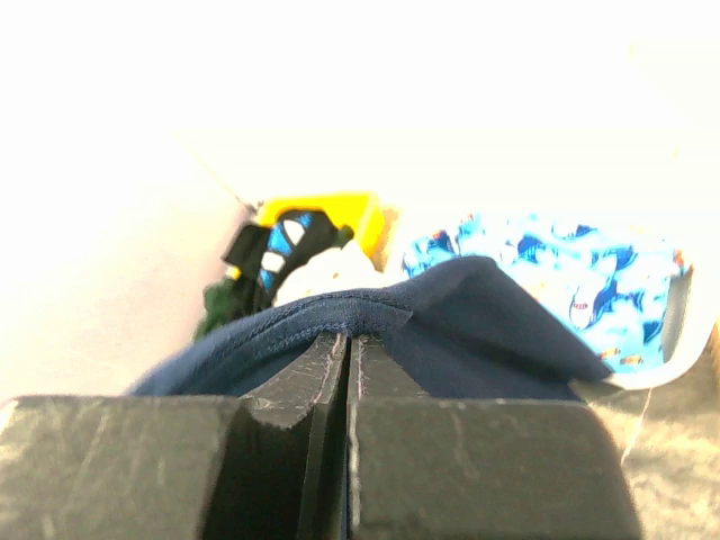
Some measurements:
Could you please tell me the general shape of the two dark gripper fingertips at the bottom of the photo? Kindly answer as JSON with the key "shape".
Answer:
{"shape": "rectangular"}
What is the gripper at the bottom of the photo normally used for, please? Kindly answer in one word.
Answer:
Grasping
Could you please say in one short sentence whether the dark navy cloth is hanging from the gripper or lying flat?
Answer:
The navy cloth is hanging from the gripper, draped down on both sides.
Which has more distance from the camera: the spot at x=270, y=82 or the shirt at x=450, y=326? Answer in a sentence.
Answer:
Given the shirt at x=450, y=326 and the spot at x=270, y=82, the farther one from the lens is the spot at x=270, y=82.
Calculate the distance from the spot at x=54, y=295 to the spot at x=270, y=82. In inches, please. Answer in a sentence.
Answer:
Between the spot at x=54, y=295 and the spot at x=270, y=82, the distance is 18.4 in.
